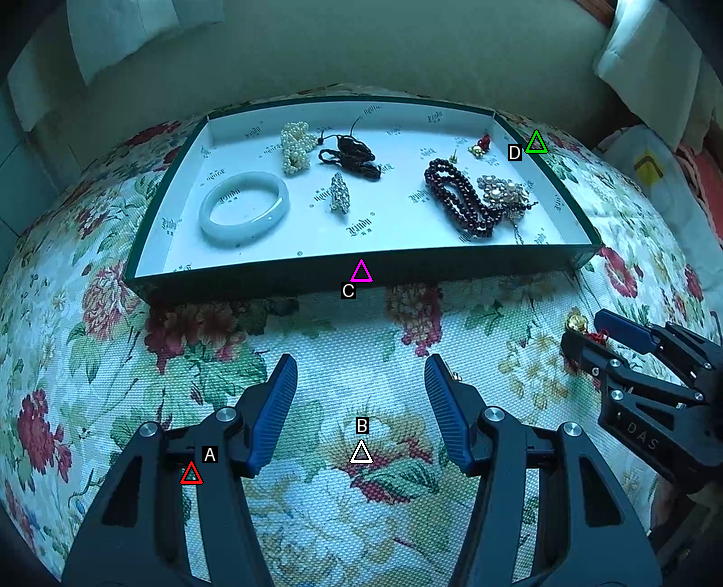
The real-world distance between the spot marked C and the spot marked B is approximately 9.1cm.
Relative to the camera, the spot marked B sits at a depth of 11.7cm.
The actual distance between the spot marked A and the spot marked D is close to 57.2cm.
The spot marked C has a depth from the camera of 14.3cm.
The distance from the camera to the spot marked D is 35.0cm.
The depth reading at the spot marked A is 10.0cm.
